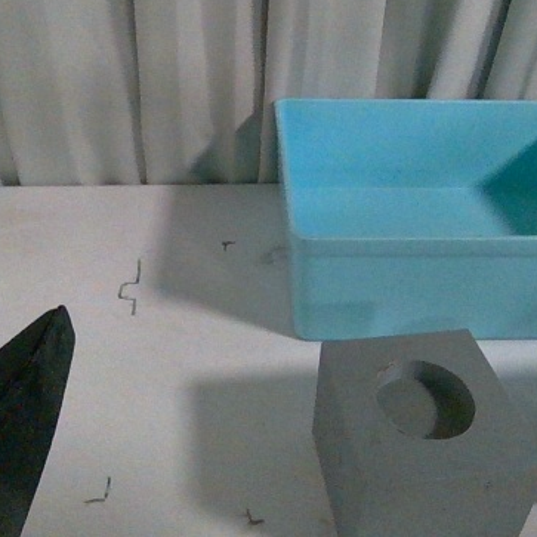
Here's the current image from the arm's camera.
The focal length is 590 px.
To land the fingertips on the round-recess cube located at (417, 447), translate the gripper 72 mm to the right, 174 mm down and 102 mm forward.
